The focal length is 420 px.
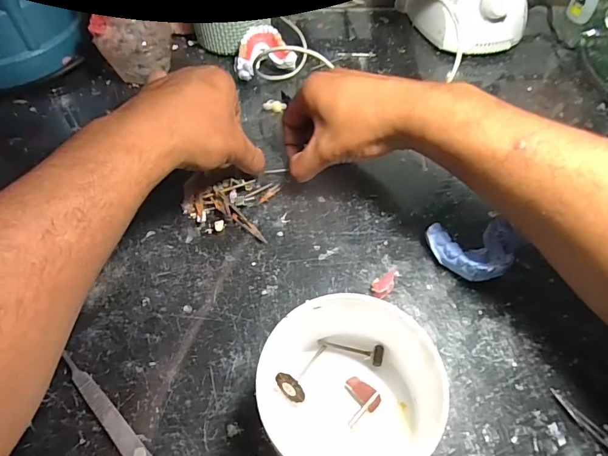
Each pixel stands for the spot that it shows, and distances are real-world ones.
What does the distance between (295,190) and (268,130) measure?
0.082 meters

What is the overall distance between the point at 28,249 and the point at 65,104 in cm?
29.8

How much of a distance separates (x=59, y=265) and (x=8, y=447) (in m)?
0.080

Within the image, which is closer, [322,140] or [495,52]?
[322,140]

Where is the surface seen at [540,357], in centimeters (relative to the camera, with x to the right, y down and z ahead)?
(15.3, 8.4, 27.1)

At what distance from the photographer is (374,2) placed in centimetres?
56.0

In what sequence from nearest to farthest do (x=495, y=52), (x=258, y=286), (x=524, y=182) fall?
(x=524, y=182), (x=258, y=286), (x=495, y=52)

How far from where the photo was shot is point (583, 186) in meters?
0.210

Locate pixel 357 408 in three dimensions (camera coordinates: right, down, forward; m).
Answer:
(0.032, 0.107, 0.248)

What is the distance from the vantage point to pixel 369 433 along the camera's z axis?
0.238m

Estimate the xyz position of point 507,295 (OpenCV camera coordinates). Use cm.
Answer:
(14.5, 4.8, 29.9)

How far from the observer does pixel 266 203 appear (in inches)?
13.71

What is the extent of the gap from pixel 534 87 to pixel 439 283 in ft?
0.911

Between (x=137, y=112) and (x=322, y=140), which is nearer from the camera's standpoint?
(x=137, y=112)

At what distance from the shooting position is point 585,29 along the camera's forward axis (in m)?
0.513

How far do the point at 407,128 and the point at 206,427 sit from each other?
223mm

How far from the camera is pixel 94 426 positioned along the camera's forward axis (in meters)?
0.246

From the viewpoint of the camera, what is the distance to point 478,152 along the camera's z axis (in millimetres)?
244

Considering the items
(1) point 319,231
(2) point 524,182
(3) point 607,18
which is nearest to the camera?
(2) point 524,182

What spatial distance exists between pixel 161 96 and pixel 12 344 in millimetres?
167

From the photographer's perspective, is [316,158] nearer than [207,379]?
No

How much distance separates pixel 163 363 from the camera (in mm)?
268

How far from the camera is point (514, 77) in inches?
18.06
